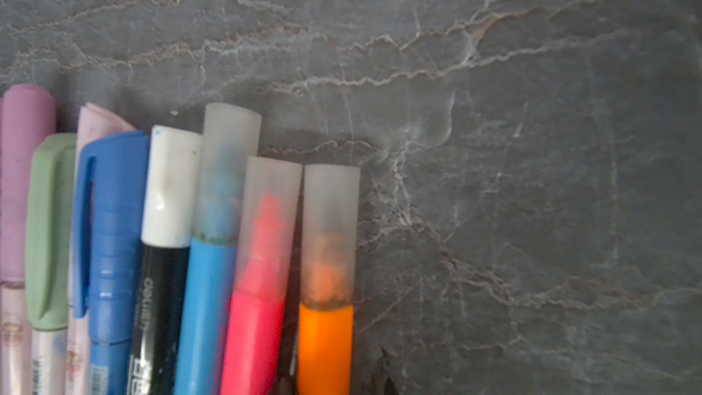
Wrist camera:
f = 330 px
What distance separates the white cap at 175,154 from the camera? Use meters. 0.088 m, roughly.
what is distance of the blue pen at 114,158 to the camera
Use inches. Estimated at 3.5 in.
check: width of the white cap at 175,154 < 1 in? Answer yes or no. yes
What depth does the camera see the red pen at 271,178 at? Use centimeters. Estimated at 8.8 cm.
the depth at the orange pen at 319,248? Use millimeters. 89 mm.
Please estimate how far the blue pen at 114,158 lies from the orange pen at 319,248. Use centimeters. The distance is about 6.1 cm.
